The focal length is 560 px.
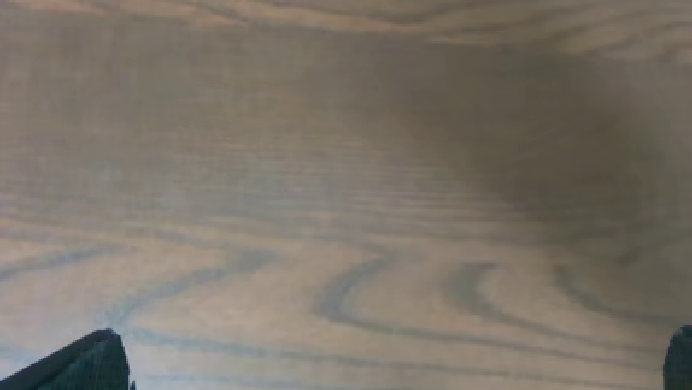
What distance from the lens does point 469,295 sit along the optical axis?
0.388 metres

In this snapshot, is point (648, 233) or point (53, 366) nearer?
point (53, 366)

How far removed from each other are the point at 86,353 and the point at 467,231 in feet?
1.105

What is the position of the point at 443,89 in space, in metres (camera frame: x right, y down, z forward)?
(0.077, -0.083, 0.429)

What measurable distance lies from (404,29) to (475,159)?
12.2cm

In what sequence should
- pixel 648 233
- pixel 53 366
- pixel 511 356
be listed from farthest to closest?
pixel 648 233 → pixel 511 356 → pixel 53 366

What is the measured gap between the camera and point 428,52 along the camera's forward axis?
1.435 ft

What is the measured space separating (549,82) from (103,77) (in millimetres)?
343

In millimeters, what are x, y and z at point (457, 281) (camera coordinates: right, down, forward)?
(79, 61, 390)

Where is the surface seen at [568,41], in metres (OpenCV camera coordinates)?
(0.188, -0.129, 0.450)

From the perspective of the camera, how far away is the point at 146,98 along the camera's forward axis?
410 mm

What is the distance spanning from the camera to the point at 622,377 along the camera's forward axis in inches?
14.96

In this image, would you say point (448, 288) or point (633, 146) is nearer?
point (448, 288)

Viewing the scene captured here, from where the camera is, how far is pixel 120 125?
1.322 ft

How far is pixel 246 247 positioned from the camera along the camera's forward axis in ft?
1.268

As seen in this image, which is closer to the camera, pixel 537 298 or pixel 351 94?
pixel 537 298

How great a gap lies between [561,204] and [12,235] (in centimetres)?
38.2

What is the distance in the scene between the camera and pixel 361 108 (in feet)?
1.378

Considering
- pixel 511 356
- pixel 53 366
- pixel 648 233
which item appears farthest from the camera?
pixel 648 233

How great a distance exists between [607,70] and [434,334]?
0.862 ft

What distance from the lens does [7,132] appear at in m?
0.396

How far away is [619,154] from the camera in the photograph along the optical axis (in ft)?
1.394

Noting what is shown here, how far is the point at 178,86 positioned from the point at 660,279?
0.386 meters
